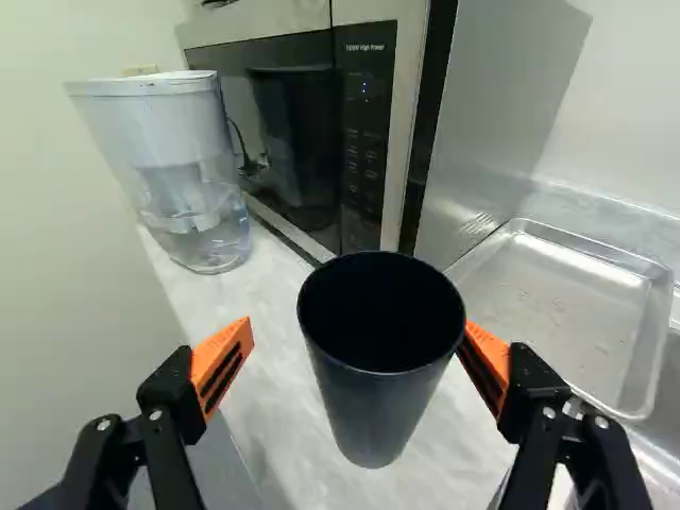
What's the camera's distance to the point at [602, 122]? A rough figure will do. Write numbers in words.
Thirty-nine centimetres.
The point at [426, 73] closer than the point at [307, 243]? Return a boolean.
True
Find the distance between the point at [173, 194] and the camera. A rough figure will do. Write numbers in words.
Thirty-four centimetres.
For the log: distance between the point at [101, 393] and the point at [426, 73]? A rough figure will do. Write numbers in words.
One hundred fifteen centimetres.
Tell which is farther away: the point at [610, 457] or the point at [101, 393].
The point at [101, 393].
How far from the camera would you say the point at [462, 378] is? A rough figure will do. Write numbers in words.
Twenty-seven centimetres.
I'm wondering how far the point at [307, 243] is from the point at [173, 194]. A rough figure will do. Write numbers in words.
Nineteen centimetres.
